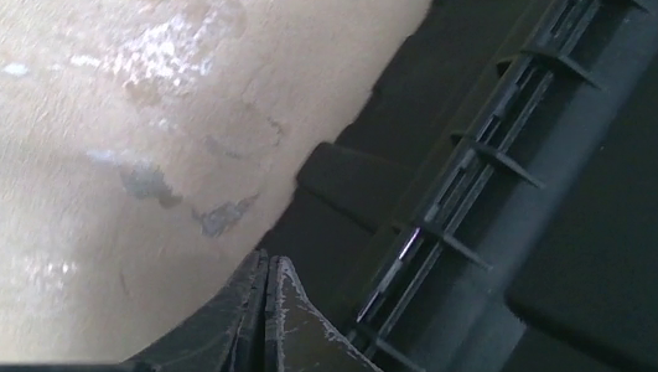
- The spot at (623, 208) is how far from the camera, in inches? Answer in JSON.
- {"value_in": 4.9}
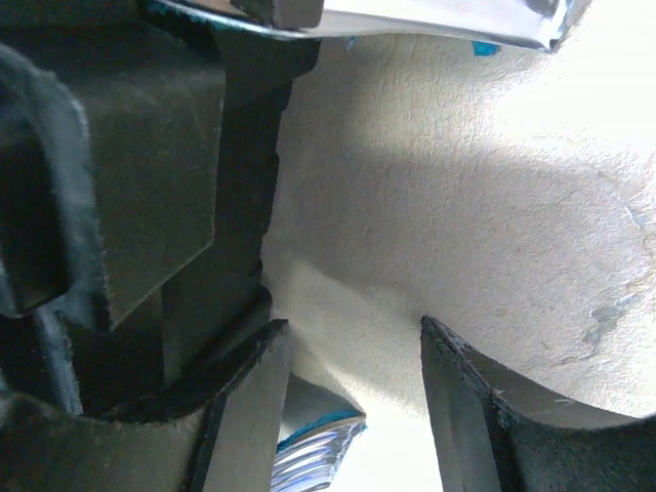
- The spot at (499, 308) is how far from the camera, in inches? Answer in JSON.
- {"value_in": 5.3}
